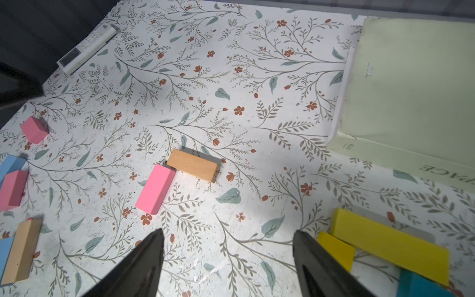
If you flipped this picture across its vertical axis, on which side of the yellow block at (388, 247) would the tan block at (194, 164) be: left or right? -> right
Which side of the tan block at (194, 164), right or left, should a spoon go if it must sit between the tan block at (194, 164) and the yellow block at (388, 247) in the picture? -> right
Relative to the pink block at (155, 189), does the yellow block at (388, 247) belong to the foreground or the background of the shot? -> the foreground
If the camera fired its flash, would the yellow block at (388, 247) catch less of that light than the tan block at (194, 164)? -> no
